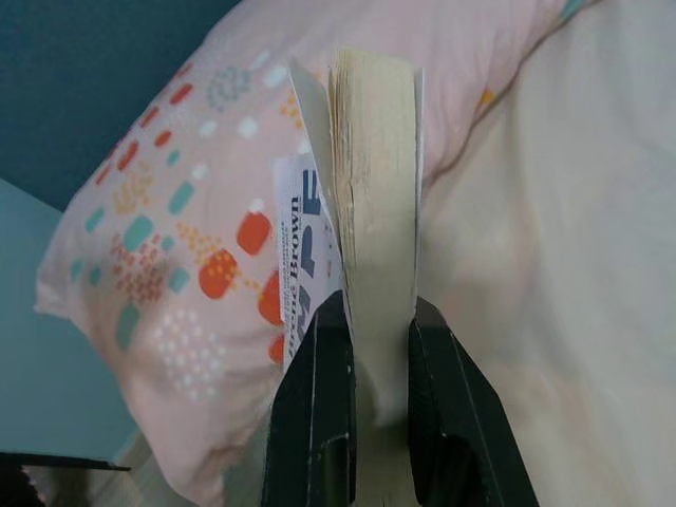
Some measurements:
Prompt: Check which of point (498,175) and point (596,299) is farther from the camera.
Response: Point (498,175)

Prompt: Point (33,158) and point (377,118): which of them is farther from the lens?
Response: Point (33,158)

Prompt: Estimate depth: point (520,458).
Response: 6.4 cm

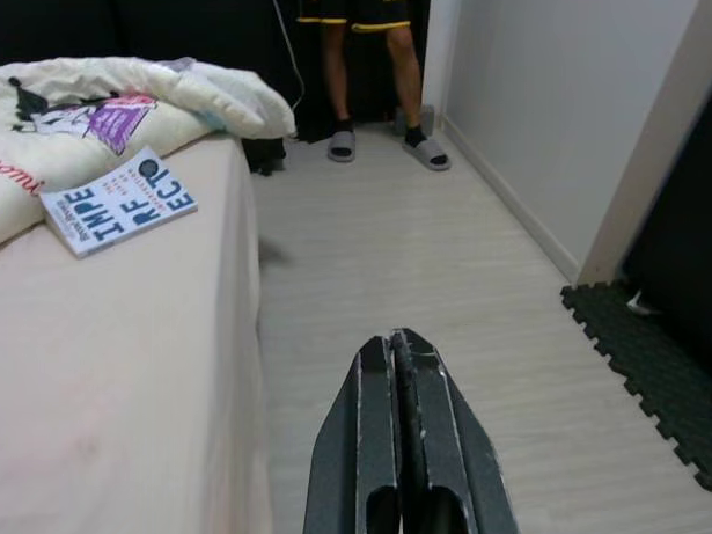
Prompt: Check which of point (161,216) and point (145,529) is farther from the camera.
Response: Point (161,216)

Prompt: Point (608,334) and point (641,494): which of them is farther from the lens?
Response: Point (608,334)

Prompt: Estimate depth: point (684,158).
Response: 108.4 cm

